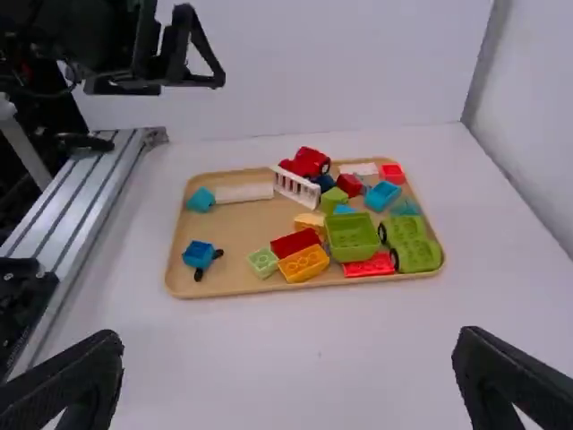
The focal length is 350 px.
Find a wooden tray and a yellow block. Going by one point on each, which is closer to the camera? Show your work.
Wooden tray: at (237, 227), depth ≈ 54.4 cm
Yellow block: at (303, 264), depth ≈ 45.9 cm
Comparison: 45.9 < 54.4
Closer: yellow block
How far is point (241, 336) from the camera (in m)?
0.414
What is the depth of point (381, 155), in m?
0.672
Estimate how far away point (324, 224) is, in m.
0.478
